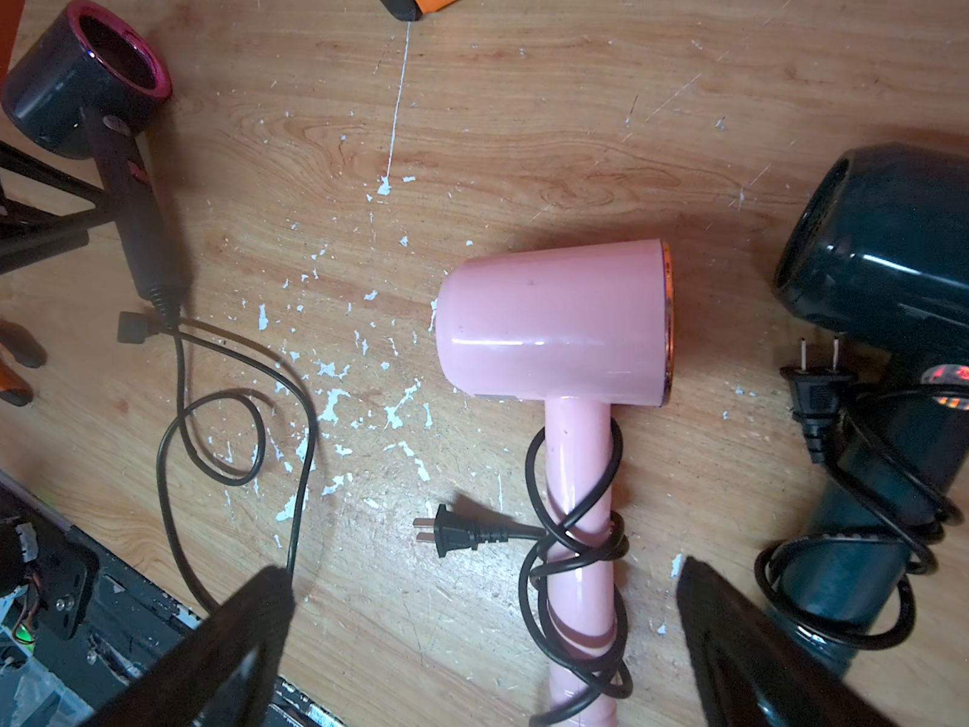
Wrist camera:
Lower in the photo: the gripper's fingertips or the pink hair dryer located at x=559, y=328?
the gripper's fingertips
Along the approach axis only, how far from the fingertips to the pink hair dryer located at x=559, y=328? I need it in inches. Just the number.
4.2
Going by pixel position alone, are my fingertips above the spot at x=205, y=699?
yes
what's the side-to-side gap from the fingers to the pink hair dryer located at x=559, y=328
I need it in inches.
1.2 right
